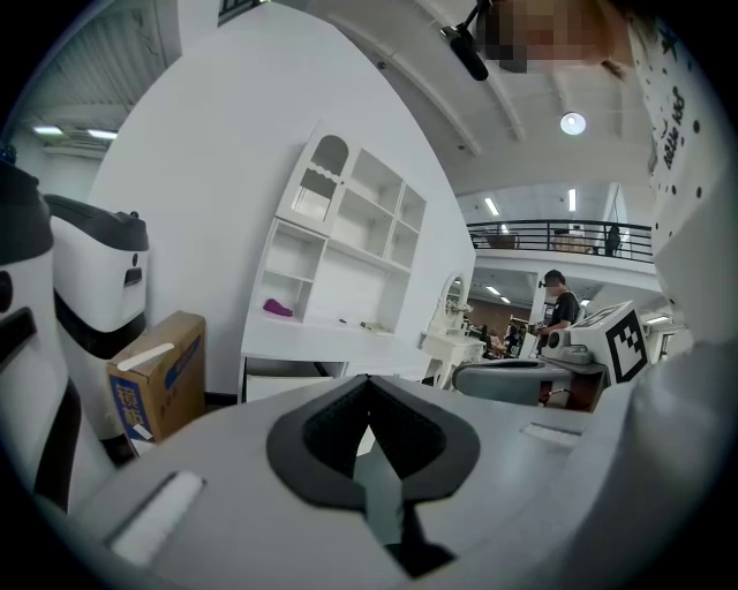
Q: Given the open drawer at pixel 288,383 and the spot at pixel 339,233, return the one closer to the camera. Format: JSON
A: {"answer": "open drawer at pixel 288,383"}
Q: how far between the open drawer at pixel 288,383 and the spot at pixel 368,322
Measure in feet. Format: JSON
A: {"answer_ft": 3.0}
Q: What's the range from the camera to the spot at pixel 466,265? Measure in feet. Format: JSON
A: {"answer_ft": 7.7}
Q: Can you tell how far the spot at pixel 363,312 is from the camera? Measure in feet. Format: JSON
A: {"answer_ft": 4.6}
